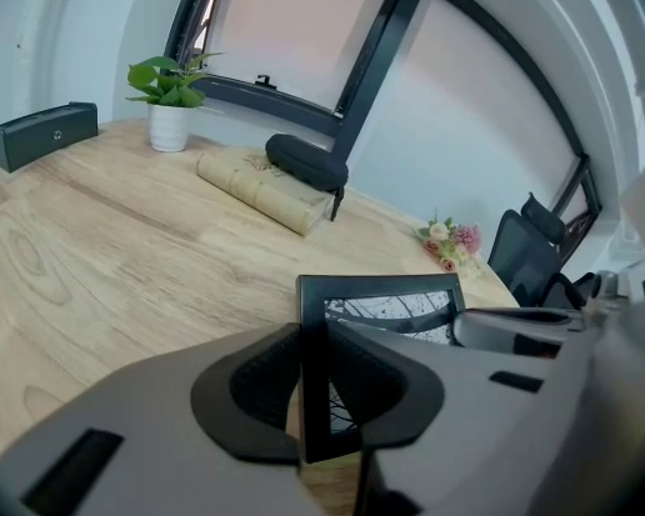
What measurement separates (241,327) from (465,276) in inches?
16.47

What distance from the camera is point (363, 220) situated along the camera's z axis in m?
0.385

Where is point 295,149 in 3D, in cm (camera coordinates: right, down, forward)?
(-4.2, -17.1, 26.4)

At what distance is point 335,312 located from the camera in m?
0.127

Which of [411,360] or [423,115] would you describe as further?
[423,115]

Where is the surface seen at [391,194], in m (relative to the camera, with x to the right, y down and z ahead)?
(0.372, -0.333, 0.932)

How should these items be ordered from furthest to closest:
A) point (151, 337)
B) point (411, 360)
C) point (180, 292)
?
point (180, 292)
point (151, 337)
point (411, 360)

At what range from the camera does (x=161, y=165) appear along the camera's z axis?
24.2cm

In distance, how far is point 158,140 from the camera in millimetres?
253

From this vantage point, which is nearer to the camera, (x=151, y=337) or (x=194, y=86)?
(x=151, y=337)

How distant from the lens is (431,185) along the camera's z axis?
2.917 ft

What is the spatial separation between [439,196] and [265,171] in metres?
1.018

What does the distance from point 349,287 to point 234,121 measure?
930 millimetres

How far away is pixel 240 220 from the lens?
0.228 metres

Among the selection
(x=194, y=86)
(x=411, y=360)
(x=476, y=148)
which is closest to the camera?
(x=411, y=360)

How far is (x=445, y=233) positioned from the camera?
0.371 metres

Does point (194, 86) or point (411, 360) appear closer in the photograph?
point (411, 360)

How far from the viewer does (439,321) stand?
5.85 inches

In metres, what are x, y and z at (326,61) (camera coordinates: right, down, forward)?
(0.030, -0.872, 0.581)

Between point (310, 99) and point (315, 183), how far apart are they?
76.3cm

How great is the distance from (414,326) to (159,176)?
38.3cm

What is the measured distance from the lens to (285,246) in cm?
22.8

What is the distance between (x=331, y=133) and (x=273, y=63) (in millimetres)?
468
